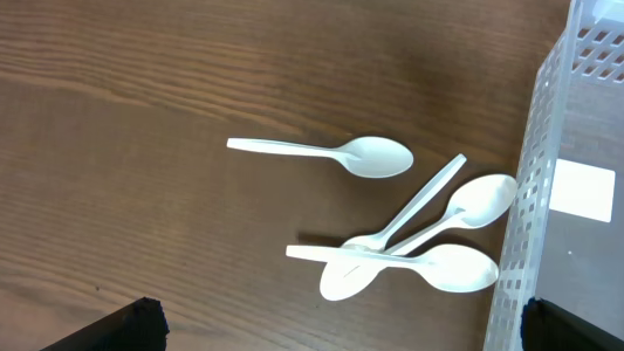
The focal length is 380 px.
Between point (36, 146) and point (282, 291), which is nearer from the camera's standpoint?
point (282, 291)

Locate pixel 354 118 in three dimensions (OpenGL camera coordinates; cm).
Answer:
(3.9, 5.2, -34.8)

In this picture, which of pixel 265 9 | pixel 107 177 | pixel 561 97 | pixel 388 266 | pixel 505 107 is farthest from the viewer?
pixel 265 9

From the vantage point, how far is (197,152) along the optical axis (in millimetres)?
361

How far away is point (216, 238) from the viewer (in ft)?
1.11

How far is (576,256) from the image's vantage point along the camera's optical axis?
292 mm

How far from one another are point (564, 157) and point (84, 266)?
0.43 m

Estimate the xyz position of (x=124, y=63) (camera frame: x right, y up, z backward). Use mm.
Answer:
(-188, 112, -397)

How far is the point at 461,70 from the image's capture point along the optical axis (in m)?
0.35

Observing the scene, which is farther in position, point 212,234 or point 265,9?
point 265,9

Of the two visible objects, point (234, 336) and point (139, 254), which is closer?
point (234, 336)

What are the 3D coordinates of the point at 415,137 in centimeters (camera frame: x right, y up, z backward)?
(9.2, 3.4, -33.6)

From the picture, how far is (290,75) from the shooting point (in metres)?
0.37

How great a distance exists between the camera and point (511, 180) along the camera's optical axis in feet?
1.01

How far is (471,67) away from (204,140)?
25.8cm

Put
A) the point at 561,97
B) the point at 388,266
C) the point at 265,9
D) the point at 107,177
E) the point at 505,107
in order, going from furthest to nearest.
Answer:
the point at 265,9 → the point at 107,177 → the point at 505,107 → the point at 388,266 → the point at 561,97

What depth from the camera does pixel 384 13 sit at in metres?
0.37

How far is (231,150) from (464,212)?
21.3 centimetres

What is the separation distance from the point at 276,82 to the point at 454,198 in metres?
0.20

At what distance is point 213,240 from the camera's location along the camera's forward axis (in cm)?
33.7

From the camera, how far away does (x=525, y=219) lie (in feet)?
0.83

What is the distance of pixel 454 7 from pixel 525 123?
0.13 meters

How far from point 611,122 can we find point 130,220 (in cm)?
43.7
